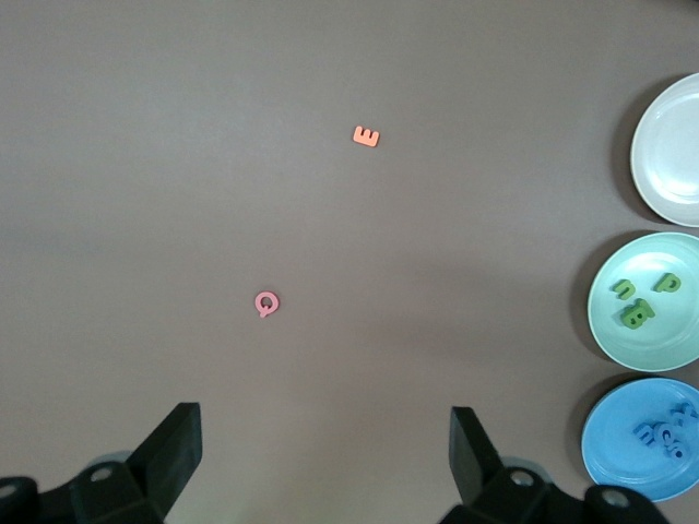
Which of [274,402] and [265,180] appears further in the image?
[274,402]

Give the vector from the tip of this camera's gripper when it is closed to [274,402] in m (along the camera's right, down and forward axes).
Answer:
(-0.108, 0.142, 0.473)

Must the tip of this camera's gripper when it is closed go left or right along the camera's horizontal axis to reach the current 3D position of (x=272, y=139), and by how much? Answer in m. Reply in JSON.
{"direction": "left", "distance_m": 0.099}

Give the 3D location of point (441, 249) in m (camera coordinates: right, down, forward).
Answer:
(0.125, -0.024, 0.596)

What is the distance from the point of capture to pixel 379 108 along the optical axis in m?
0.568

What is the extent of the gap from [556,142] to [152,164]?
555mm

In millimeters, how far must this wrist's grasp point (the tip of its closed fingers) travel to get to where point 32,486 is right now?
93

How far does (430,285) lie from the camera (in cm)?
60.5

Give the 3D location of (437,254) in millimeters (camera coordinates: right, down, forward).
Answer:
(119, -17, 598)

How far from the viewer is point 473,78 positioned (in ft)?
1.835

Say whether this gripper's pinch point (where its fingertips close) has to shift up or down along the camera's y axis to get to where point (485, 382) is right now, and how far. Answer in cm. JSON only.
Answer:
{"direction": "down", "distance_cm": 11.0}

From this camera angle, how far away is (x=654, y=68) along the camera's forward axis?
0.554 meters

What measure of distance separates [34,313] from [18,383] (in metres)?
0.116

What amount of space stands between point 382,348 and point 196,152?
15.06 inches

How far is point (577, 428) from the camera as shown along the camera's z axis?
0.635m

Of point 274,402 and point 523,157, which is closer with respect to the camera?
point 523,157

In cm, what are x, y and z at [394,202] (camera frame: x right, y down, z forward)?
(5.8, -8.9, 58.7)

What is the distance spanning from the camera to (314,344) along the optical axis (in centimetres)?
62.2

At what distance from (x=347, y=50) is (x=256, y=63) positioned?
123 mm

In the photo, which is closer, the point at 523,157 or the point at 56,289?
the point at 523,157

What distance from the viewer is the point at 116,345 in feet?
2.058

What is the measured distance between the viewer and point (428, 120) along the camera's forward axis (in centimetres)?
56.9

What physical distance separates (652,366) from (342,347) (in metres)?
0.442

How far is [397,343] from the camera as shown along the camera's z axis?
24.38 inches

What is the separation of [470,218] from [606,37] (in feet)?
0.953
